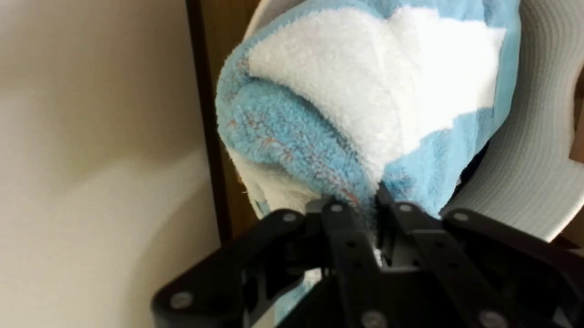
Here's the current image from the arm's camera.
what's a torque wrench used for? tightening bolts to a set torque
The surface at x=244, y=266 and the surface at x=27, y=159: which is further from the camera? surface at x=27, y=159
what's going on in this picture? a dark gripper is pinching a soft blue and white cloth that's partly inside a light-coloured round container, next to a plain pale surface.
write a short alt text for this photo a black robot gripper holding a blue and white towel over a pale, ribbed container.
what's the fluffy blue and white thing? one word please towel
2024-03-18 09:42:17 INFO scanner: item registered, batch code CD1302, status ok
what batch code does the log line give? the batch code is CD1302.
